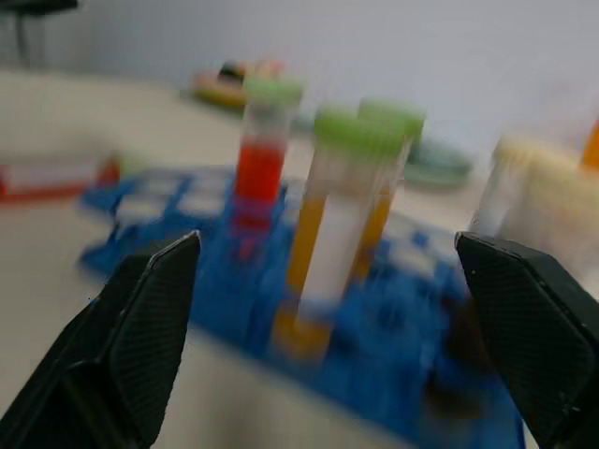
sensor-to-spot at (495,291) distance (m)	0.08
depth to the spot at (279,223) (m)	0.22
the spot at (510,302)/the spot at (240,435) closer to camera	spot at (510,302)
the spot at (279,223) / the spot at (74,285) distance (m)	0.12
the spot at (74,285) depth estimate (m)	0.19
